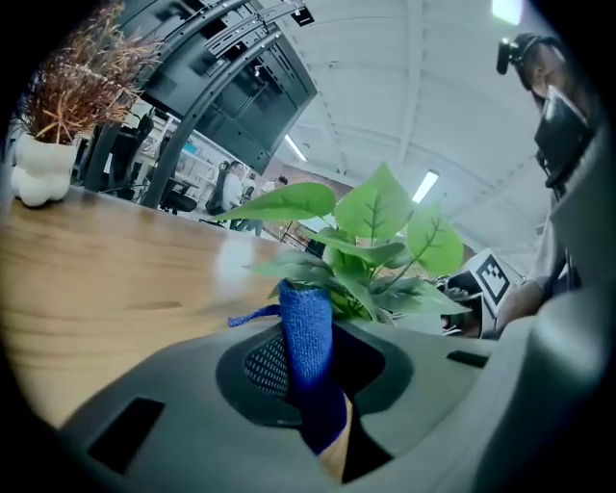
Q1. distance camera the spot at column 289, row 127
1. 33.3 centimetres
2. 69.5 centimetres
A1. 2

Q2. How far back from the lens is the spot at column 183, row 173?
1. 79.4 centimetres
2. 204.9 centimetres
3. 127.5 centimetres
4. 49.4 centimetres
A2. 2

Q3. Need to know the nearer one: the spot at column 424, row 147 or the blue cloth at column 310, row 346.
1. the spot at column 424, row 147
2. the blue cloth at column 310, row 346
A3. 2

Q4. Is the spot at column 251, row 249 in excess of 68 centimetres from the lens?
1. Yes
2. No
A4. 2

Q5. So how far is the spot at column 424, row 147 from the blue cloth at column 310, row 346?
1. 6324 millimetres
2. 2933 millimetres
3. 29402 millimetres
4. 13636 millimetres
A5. 2

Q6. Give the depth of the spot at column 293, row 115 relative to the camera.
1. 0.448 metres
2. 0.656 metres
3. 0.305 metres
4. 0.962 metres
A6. 2

